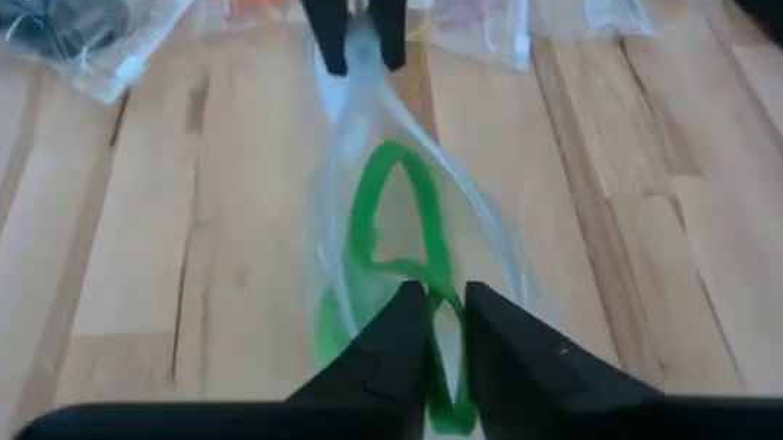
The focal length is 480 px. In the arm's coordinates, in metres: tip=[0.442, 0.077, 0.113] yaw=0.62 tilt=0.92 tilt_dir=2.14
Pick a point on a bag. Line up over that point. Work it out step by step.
Bag: pixel (405, 224)
Going straight down, the gripper lands at: (412, 405)
Offset right in the picture ≈ -0.004 m
Offset up in the picture ≈ 0.086 m
Picture right, in the arm's axes = (cos(yaw), sin(yaw)) = (cos(0.62), sin(0.62)) = (0.814, 0.581)
Picture up, in the arm's axes = (-sin(yaw), cos(yaw)) = (-0.581, 0.814)
Move = offset right × picture right + offset up × picture up = -0.004 × (0.814, 0.581) + 0.086 × (-0.581, 0.814) = (-0.053, 0.068) m
New position = tip + move = (0.442, 0.077) + (-0.053, 0.068) = (0.389, 0.145) m
Length of the move = √((-0.053)² + 0.068²) = 0.086 m
Lined up already (within 0.02 m)? 0.086 ≥ 0.02, so no
